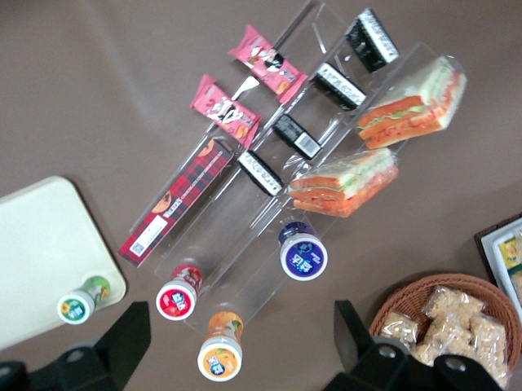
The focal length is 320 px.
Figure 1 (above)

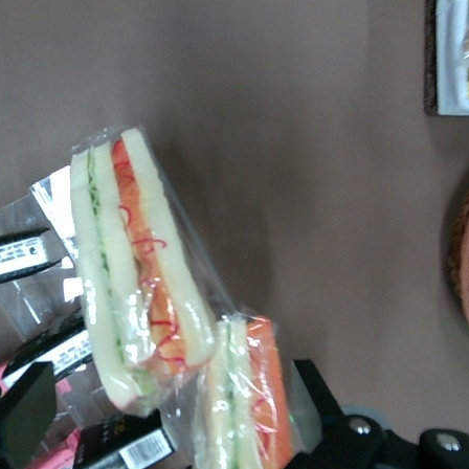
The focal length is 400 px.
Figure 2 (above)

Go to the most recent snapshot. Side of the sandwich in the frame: left.
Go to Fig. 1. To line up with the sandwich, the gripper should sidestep right.
